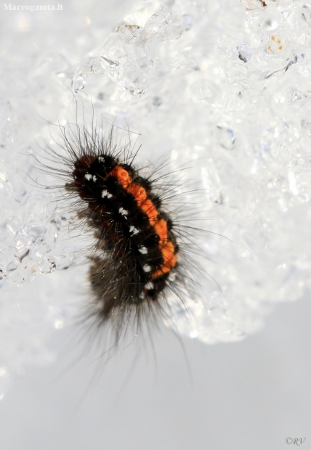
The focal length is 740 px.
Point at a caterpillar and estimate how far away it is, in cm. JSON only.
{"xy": [124, 227], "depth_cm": 3.9}
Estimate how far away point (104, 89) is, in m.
0.04
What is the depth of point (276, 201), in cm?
4.6
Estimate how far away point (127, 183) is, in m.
0.04
